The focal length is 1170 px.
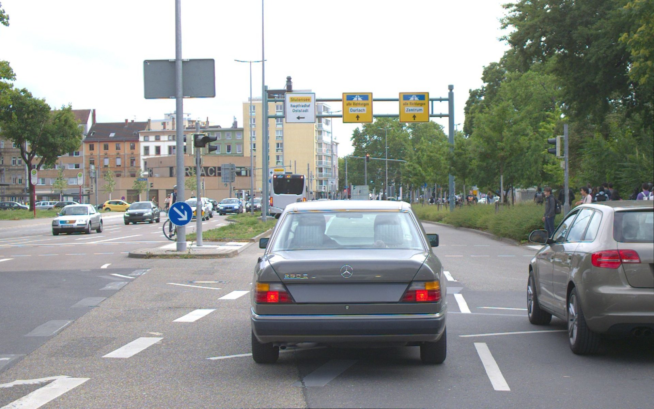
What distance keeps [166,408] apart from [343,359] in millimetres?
2710

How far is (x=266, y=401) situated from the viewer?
27.8ft

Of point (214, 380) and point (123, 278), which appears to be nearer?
point (214, 380)

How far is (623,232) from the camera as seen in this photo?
10.3 meters

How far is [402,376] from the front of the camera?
9714mm

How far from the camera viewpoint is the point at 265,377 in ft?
31.6

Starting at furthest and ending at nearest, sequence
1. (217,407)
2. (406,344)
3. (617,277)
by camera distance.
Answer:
1. (617,277)
2. (406,344)
3. (217,407)

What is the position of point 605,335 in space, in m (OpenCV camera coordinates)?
(2.46, 1.17, 10.21)

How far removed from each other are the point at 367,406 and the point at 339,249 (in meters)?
2.83

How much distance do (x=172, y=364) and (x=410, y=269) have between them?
8.72 feet

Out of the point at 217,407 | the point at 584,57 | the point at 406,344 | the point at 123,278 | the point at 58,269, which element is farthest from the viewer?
the point at 584,57

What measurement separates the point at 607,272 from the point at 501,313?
15.8 ft

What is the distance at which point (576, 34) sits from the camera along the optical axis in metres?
53.4

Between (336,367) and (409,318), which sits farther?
(336,367)

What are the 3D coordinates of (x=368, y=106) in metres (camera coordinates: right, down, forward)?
(2.49, -5.33, 66.74)

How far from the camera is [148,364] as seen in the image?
1033cm

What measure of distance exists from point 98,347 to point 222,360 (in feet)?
4.93

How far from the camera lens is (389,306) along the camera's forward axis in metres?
8.92

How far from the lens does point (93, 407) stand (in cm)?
820

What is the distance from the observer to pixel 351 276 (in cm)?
890

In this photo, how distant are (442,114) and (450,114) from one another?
62 centimetres

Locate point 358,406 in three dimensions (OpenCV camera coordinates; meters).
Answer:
(0.24, 1.46, 8.32)

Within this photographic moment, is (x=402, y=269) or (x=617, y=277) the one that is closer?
(x=402, y=269)
